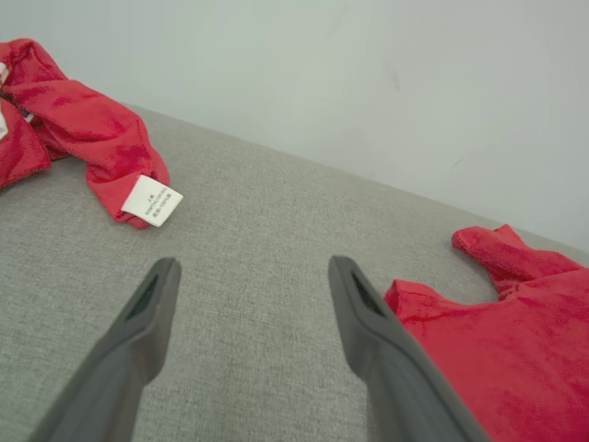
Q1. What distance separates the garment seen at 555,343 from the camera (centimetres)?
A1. Its depth is about 23.0 cm.

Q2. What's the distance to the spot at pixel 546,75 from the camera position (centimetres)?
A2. The spot at pixel 546,75 sits about 55.2 cm away.

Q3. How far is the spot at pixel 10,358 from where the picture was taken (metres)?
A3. Approximately 0.135 m.

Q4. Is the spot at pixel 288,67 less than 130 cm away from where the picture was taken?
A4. yes

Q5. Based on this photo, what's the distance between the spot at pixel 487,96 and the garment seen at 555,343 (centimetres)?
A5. About 43.9 cm, straight-line.

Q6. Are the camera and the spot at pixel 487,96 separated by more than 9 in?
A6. yes

